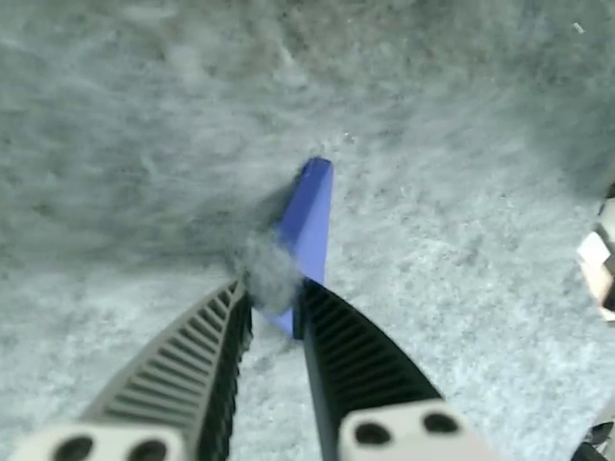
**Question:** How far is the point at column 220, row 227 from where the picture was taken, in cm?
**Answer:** Maybe 12.4 centimeters.

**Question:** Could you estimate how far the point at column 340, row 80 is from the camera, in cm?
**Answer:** Estimated at 12.1 centimeters.

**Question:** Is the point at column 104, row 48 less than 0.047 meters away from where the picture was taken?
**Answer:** No

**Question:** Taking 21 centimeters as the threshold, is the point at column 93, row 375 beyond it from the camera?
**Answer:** No

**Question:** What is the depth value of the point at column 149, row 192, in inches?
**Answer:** Maybe 4.4 inches.

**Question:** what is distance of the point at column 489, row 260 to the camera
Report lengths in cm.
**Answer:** I'd estimate 17.0 centimeters.

